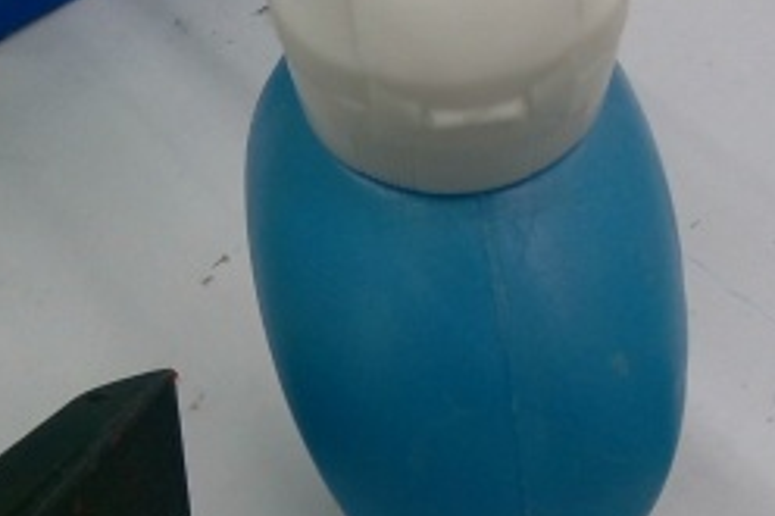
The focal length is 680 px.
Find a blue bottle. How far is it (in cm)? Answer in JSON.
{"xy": [473, 373], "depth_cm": 6.8}
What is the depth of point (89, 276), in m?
0.271
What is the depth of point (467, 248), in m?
0.066
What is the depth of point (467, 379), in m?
0.068
